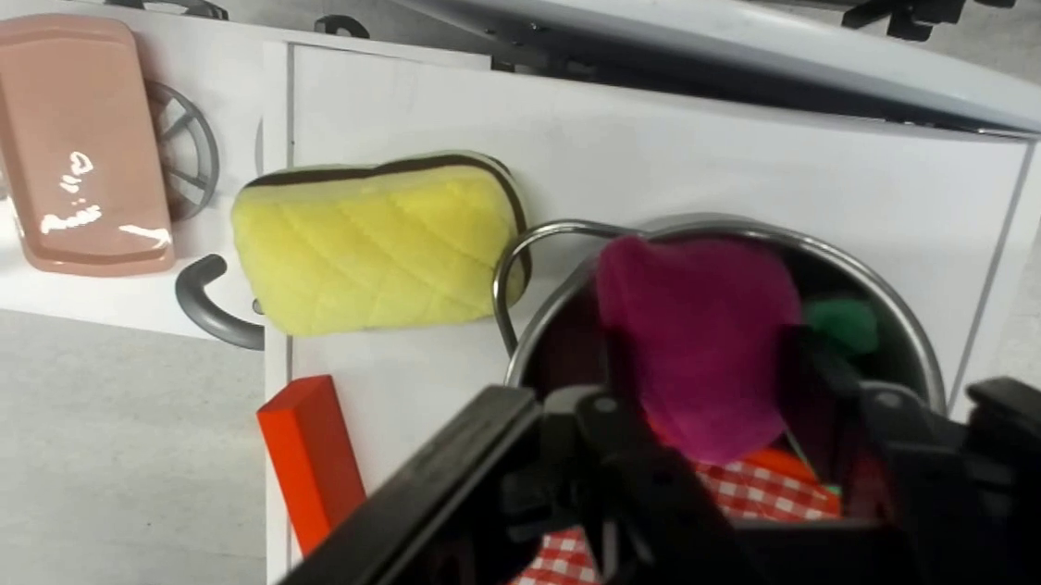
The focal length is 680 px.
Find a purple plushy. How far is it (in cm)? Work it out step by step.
Pixel: (699, 306)
Opposite edges: (699, 237), (699, 462)
Span in pixels = 462 - 237 = 225 px
True span ≈ 5.7 cm
Depth = focal length × true span / span in pixels = 680 × 5.7 / 225 = 17.2 cm
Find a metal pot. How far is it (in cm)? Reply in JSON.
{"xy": [924, 353], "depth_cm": 17.4}
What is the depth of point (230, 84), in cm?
60.9
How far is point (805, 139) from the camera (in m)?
0.222
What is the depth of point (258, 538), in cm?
129.7
